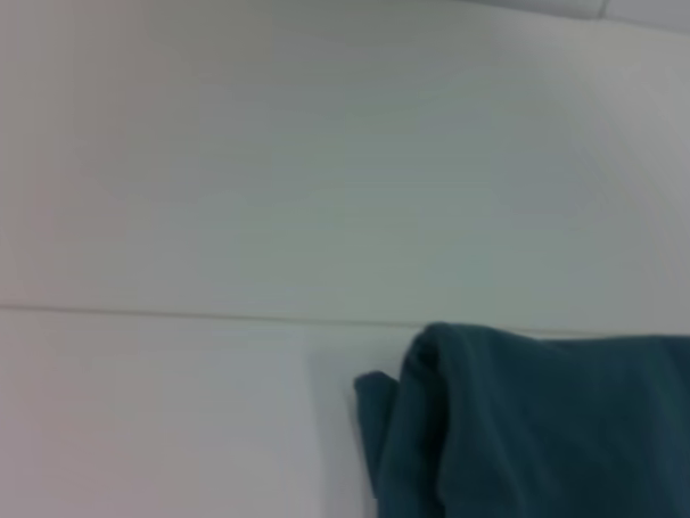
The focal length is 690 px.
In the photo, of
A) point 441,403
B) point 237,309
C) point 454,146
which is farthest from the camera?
point 454,146

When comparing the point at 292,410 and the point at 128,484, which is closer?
the point at 128,484

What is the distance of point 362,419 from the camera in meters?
0.28

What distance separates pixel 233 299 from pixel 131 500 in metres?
0.11

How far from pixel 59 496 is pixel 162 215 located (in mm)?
171

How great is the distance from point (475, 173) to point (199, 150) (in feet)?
0.62

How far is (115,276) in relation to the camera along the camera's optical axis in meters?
0.33

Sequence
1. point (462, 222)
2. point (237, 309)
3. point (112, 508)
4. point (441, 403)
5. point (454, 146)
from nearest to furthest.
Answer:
point (112, 508) < point (441, 403) < point (237, 309) < point (462, 222) < point (454, 146)

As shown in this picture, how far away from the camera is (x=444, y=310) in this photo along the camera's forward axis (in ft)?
1.17

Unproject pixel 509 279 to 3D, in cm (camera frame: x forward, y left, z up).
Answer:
(39.0, -9.2, -1.2)

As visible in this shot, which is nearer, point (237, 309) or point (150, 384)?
point (150, 384)

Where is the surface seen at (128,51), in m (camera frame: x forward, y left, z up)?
(0.525, 0.163, 0.156)

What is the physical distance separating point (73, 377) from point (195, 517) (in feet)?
0.26

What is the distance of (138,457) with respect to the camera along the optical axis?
253mm

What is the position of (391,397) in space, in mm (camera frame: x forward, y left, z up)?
(288, -19, -58)

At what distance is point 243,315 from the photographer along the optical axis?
1.058 feet

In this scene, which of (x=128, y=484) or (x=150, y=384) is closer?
(x=128, y=484)

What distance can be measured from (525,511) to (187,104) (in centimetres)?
34.4

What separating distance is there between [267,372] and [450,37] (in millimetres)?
520

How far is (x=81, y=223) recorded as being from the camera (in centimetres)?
35.1

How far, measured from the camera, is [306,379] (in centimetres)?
29.9

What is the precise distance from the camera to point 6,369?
27.2cm

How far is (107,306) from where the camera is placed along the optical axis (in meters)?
0.31
